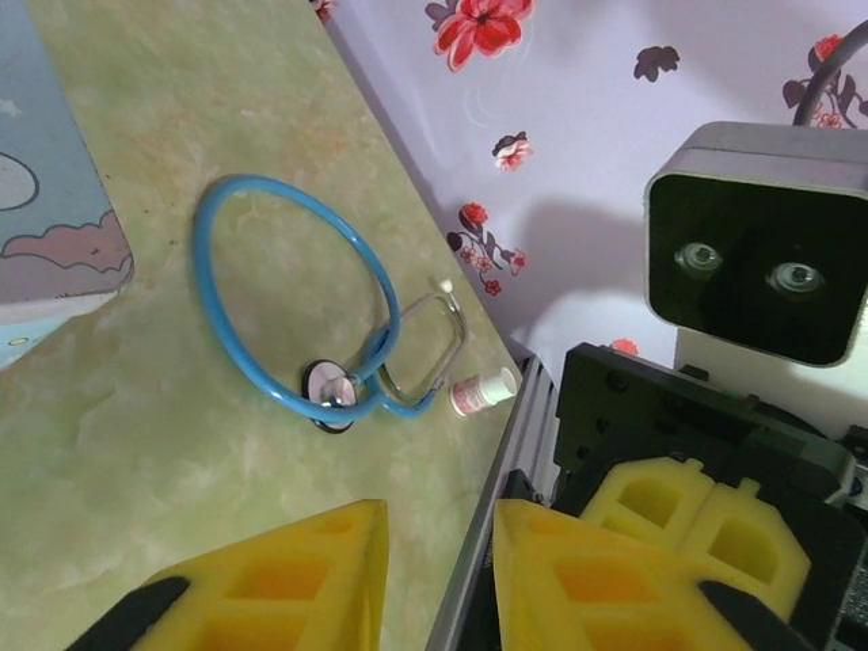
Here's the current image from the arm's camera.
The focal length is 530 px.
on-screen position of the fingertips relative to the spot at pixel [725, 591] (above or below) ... above
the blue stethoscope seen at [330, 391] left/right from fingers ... left by 66mm
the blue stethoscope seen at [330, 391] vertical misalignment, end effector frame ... down by 116mm
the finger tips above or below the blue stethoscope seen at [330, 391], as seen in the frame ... below
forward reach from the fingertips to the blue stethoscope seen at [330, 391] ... 187mm
